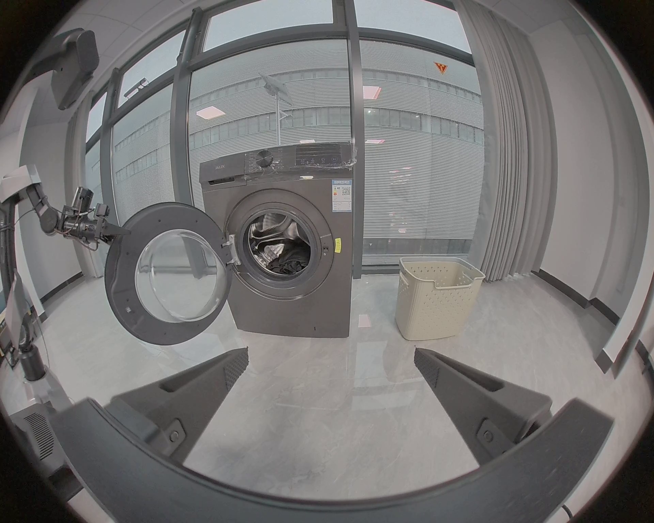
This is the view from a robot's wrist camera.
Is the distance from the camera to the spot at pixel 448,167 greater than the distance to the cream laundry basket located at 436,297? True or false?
True.
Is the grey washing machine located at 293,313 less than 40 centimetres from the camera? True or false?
False.
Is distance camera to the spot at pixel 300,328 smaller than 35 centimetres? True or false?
False.
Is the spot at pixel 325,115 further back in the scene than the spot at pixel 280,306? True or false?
True.
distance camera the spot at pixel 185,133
106.7 centimetres.
